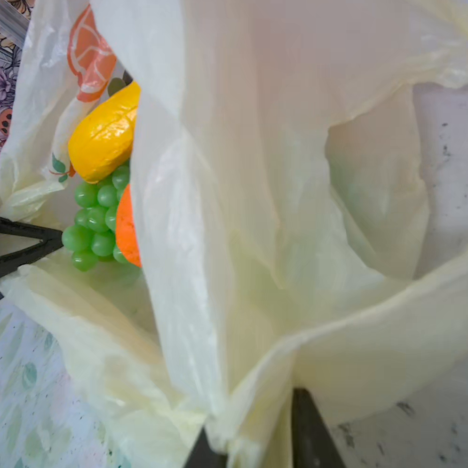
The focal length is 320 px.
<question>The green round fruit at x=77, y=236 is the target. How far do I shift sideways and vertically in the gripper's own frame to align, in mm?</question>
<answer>The in-plane displacement from the gripper axis to the green round fruit at x=77, y=236 amounts to 136 mm to the left and 26 mm down.</answer>
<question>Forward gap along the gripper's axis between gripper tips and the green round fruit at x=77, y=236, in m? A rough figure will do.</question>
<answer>It's 0.15 m.</answer>
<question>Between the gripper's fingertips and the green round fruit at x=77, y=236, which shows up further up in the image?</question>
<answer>The green round fruit at x=77, y=236 is further up in the image.</answer>
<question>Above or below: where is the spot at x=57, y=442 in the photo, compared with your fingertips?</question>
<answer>The spot at x=57, y=442 appears below the fingertips in the photo.</answer>
